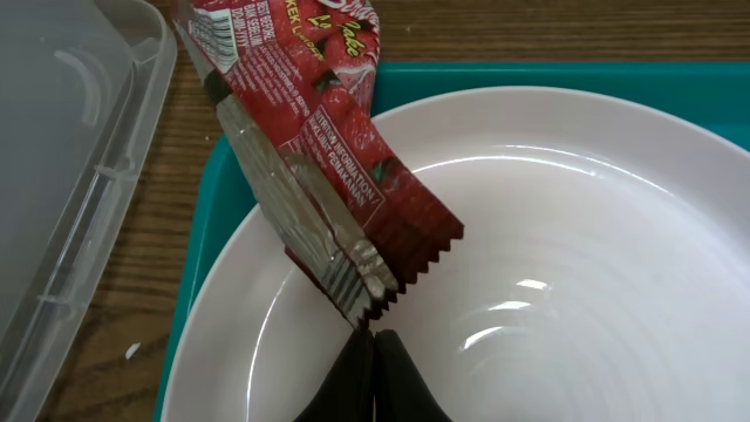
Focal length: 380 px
The white plate seen at <574, 321> won't move. To reach it, does the teal tray seen at <699, 92> go up or down in the image? Answer in JSON.
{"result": "down"}
From the camera's view, to reach the white plate seen at <574, 321>, which way must the teal tray seen at <699, 92> travel horizontally? Answer in JSON.
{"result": "left"}
